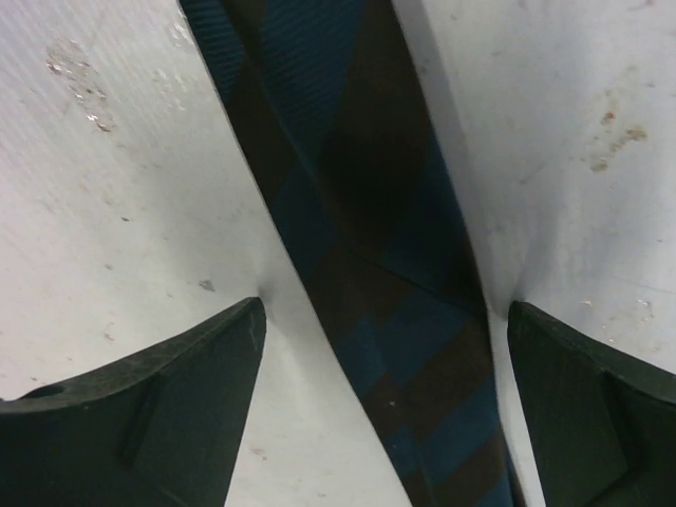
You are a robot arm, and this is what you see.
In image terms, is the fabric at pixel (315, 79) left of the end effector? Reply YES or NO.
YES
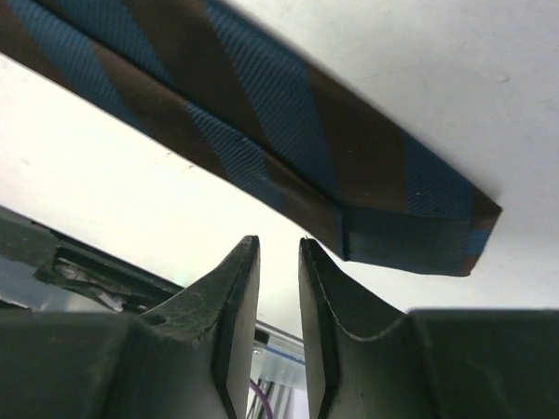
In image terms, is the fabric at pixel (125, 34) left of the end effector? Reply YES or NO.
YES
